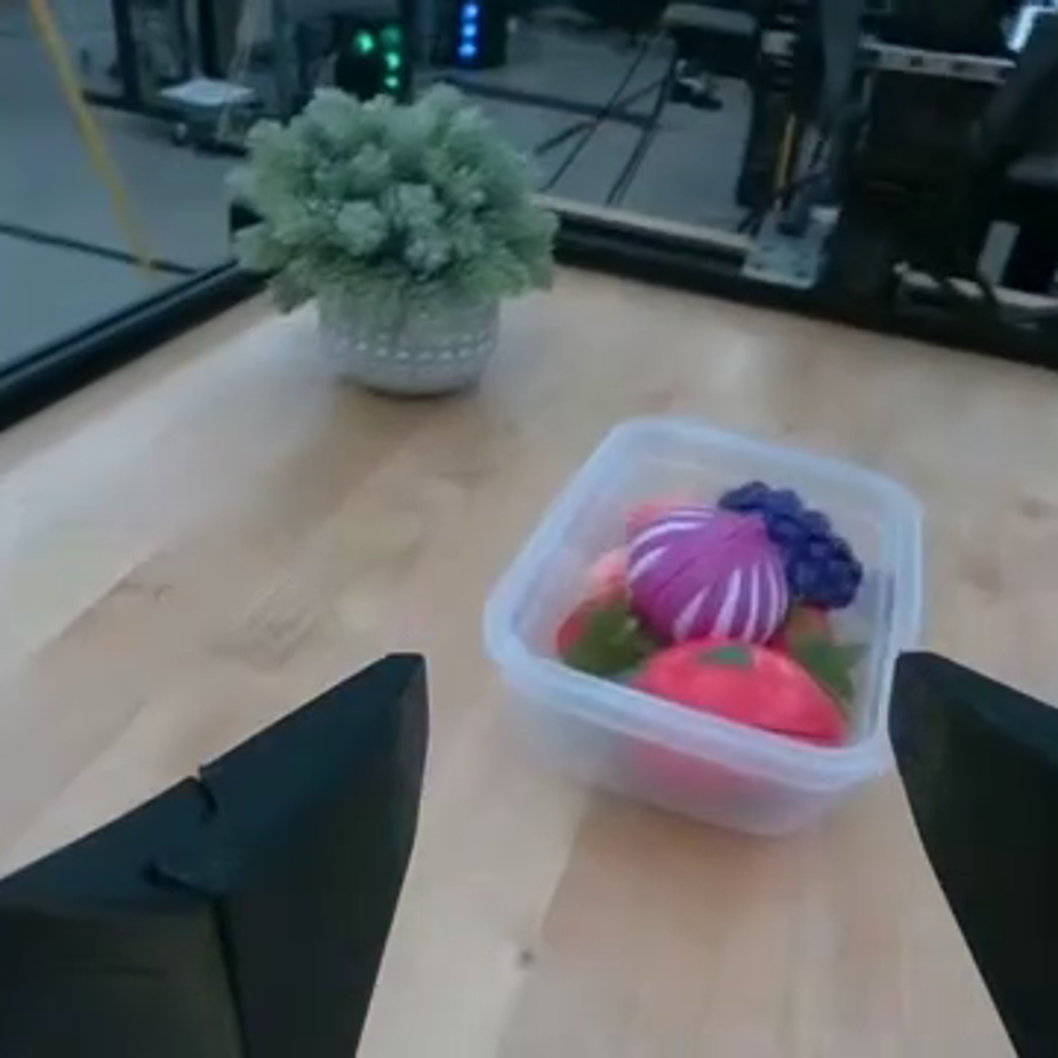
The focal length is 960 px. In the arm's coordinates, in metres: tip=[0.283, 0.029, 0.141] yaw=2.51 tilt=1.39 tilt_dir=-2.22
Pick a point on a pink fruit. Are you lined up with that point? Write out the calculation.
Pink fruit: pixel (706, 583)
Spot straight below the gripper: below the picture
Error right in the picture ≈ 0.040 m
Error up in the picture ≈ 0.167 m
Picture right, in the arm's axes = (cos(yaw), sin(yaw)) = (cos(2.51), sin(2.51)) = (-0.807, 0.590)
Picture up, in the arm's axes = (-sin(yaw), cos(yaw)) = (-0.590, -0.807)
Move = error right · picture right + error up · picture up = 0.040 · (-0.807, 0.590) + 0.167 · (-0.590, -0.807) = (-0.131, -0.111) m
Target = tip + move = (0.283, 0.029) + (-0.131, -0.111) = (0.152, -0.082) m
Distance to move = √((-0.131)² + (-0.111)²) = 0.172 m
Lined up (within 0.02 m)? 0.172 ≥ 0.02, so no
